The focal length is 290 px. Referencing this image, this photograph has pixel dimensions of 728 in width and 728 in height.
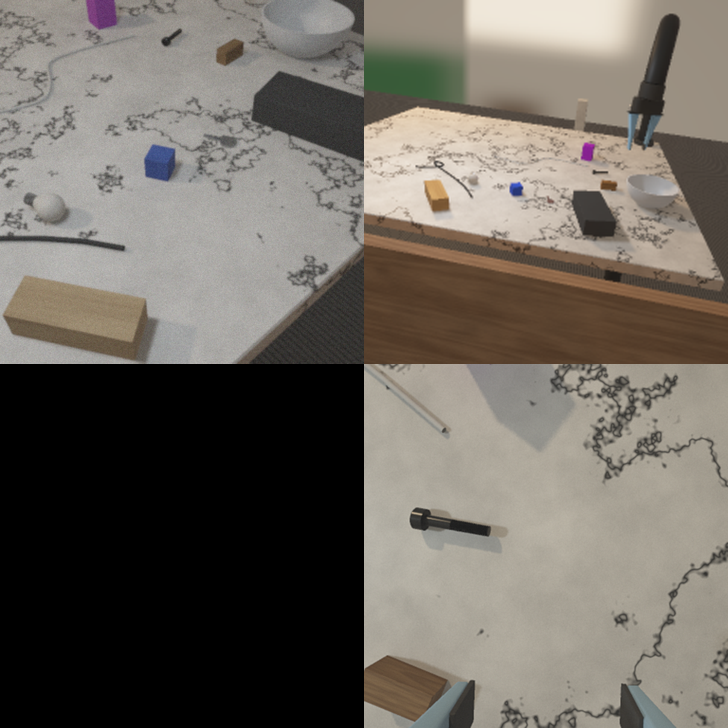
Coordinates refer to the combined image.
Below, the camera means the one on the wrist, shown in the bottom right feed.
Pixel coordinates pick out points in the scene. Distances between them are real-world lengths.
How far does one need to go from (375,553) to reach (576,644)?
0.519ft

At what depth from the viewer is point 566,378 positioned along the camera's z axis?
212mm

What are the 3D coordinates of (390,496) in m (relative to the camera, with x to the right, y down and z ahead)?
(-0.111, -0.036, 0.218)

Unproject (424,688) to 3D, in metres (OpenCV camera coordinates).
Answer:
(-0.077, 0.091, 0.193)

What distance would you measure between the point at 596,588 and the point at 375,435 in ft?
0.64

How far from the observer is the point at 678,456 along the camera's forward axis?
20.6 centimetres

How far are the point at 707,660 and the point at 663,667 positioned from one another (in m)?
0.03

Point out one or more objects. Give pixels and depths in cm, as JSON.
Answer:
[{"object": "block", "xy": [400, 688], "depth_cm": 19.0}, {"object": "bolt", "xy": [426, 520], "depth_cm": 20.4}]

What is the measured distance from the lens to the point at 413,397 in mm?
219

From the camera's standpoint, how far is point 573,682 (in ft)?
0.68

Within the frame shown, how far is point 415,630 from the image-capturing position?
21.5 centimetres

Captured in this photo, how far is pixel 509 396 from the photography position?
0.21 meters

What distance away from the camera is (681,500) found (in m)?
0.21

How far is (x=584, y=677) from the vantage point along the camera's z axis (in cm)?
20.7

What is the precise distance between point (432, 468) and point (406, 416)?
0.04 metres
